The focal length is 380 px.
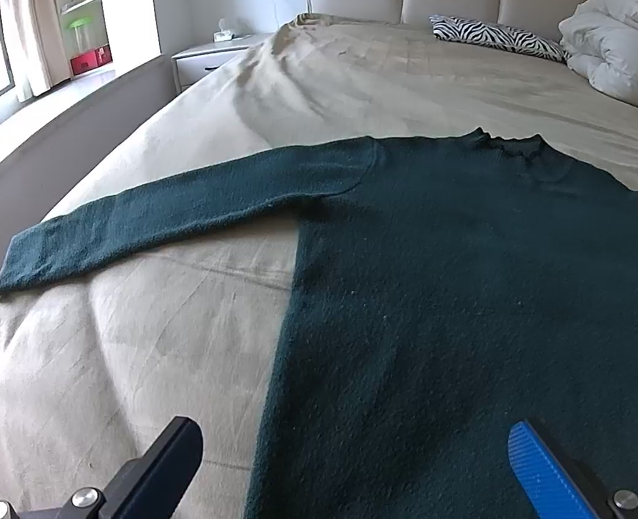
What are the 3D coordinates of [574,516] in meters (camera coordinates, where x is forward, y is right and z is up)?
(0.053, 0.056, -0.055)

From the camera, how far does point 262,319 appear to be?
0.28 m

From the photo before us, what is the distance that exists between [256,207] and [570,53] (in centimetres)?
159.8

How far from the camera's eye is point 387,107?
0.62m

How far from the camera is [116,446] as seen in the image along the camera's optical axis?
20.7cm

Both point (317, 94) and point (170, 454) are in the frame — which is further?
point (317, 94)

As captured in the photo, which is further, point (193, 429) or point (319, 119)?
point (319, 119)

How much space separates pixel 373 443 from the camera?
194mm

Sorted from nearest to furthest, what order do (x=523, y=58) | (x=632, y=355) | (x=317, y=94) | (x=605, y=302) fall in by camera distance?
1. (x=632, y=355)
2. (x=605, y=302)
3. (x=317, y=94)
4. (x=523, y=58)

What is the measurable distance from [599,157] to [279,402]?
668mm

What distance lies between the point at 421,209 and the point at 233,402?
0.24 metres

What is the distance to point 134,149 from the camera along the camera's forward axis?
554 millimetres

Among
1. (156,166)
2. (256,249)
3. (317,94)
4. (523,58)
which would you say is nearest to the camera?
(256,249)

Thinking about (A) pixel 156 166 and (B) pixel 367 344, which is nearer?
(B) pixel 367 344

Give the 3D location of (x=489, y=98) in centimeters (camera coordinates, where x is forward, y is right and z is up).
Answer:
(70.4, 35.5, 36.2)

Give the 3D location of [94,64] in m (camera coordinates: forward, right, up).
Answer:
(1.846, -1.438, 1.286)

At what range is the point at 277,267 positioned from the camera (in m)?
0.32

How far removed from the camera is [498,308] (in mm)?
255

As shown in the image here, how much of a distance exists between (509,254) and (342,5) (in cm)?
186.1

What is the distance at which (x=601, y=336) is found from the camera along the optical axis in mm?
213

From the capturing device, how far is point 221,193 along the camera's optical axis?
0.40 m

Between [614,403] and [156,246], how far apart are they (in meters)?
0.41

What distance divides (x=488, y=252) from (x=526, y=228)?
0.198 feet
